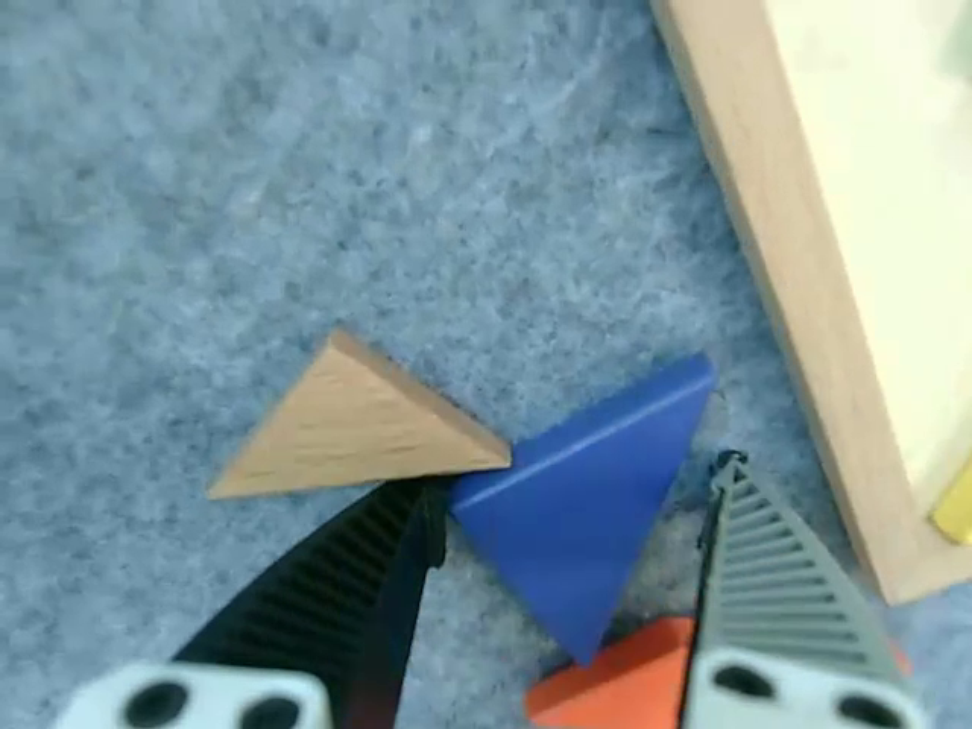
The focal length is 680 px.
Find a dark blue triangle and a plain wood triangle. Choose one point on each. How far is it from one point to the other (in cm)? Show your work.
Dark blue triangle: pixel (562, 523), depth ≈ 11.3 cm
Plain wood triangle: pixel (356, 421), depth ≈ 10.0 cm
Difference in the image plane ≈ 3.6 cm
Depth difference = 11.3 − 10.0 = 1.3 cm
Straight-line distance = √(difference in the image plane² + depth difference²) = √(3.6² + 1.3²) = 3.8 cm
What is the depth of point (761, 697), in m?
0.07
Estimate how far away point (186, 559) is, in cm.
12.3
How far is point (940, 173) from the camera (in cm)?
9.4
